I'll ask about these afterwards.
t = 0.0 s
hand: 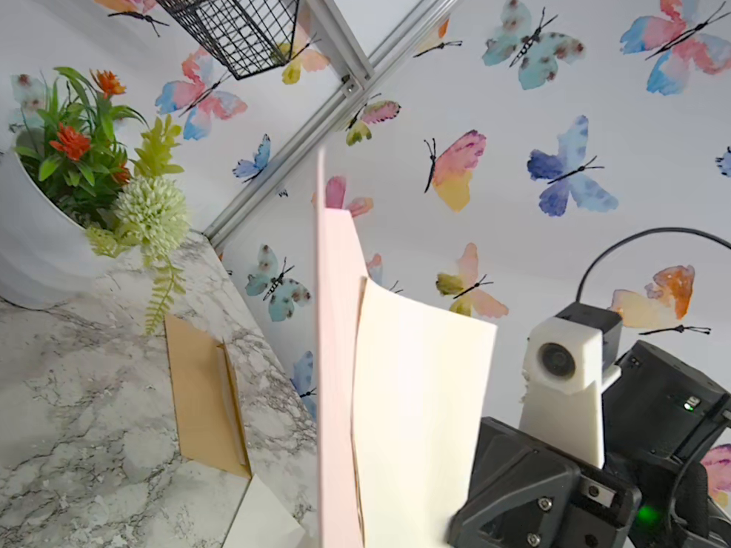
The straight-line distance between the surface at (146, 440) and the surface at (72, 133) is 28cm.
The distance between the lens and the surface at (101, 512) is 37cm.
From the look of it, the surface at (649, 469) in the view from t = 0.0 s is 31cm from the camera.
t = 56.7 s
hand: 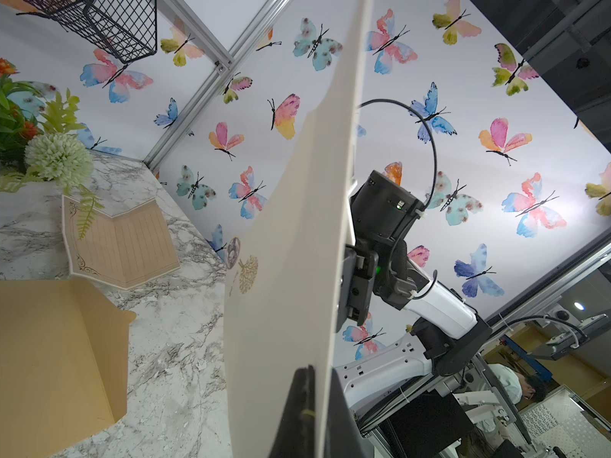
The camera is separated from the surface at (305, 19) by 75cm.
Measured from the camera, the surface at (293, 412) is 7cm away.
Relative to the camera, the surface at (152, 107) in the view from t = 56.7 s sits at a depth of 74cm.
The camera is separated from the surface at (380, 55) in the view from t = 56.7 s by 72cm.
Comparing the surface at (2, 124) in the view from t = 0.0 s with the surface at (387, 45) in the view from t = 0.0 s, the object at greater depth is the surface at (387, 45) in the view from t = 0.0 s.
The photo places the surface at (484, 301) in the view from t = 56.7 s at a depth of 71cm.
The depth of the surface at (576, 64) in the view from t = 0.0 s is 85cm.
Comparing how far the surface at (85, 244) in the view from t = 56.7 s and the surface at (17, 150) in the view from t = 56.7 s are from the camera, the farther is the surface at (85, 244) in the view from t = 56.7 s.
